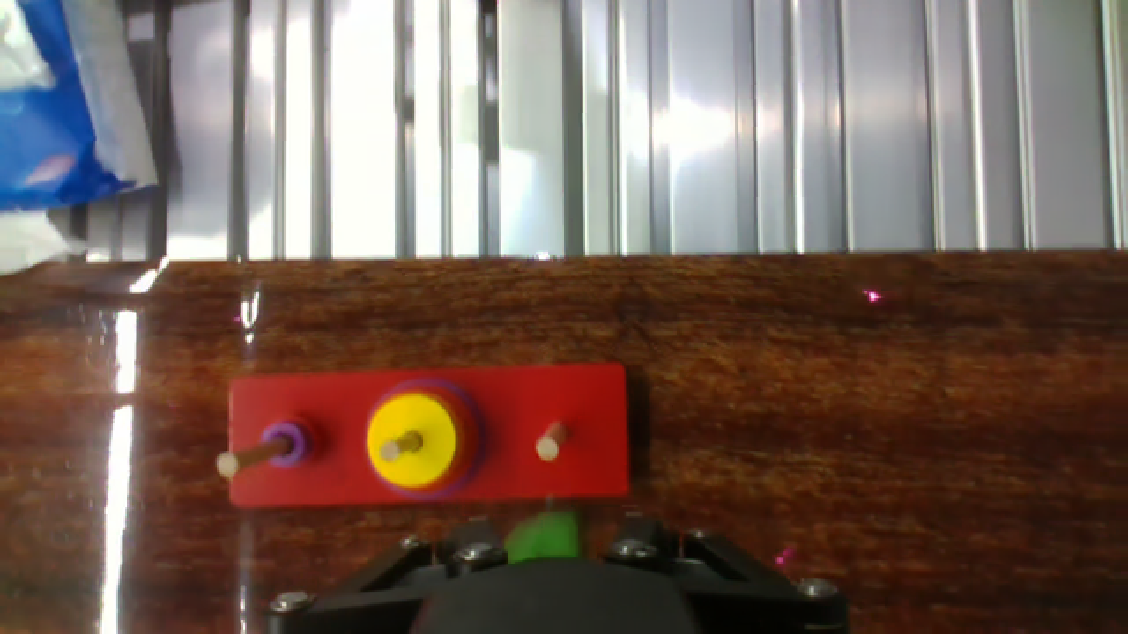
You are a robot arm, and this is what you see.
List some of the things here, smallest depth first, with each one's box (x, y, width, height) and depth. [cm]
blue plastic bag: [0, 0, 155, 211]; 30.9 cm
yellow ring: [367, 393, 93, 97]; 32.0 cm
purple ring: [261, 421, 49, 46]; 33.5 cm
red wooden peg board: [229, 365, 400, 142]; 34.6 cm

